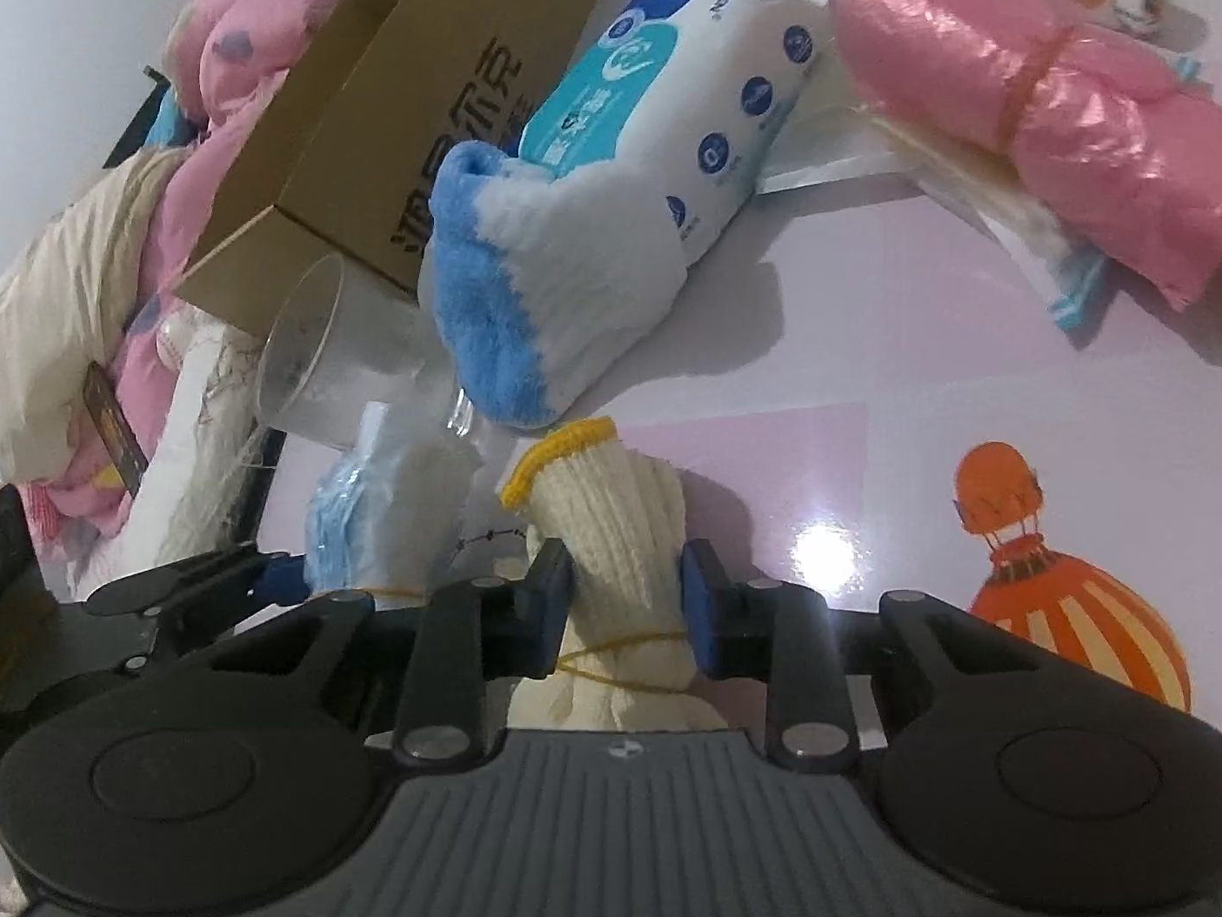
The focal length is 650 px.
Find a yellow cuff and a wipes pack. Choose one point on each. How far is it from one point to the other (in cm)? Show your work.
Yellow cuff: at (584, 433), depth ≈ 14.2 cm
Wipes pack: at (685, 91), depth ≈ 18.4 cm
Offset across the image ≈ 10.6 cm
Depth offset = 18.4 - 14.2 = 4.2 cm
Distance = √(offset across the image² + depth offset²) = √(10.6² + 4.2²) = 11.4 cm
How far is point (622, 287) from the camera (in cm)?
19.6
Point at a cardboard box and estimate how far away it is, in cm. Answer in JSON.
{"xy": [449, 44], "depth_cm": 28.3}
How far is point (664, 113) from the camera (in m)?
0.186
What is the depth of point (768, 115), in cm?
19.7
